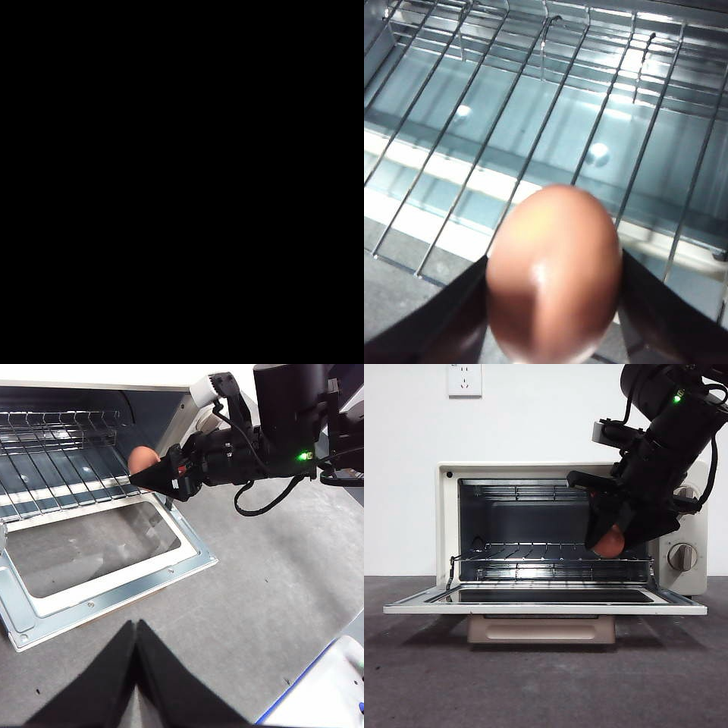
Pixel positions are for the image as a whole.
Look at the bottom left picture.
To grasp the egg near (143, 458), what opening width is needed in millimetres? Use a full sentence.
The width of the egg near (143, 458) is 41 millimeters.

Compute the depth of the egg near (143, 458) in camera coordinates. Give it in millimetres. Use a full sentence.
The egg near (143, 458) appears at a camera distance of 450 millimeters.

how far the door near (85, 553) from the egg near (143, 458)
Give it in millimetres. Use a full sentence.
As the crow flies, the door near (85, 553) to the egg near (143, 458) is 147 millimeters.

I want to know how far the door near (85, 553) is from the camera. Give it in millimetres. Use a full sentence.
By my estimate, the door near (85, 553) is 453 millimeters from the camera.

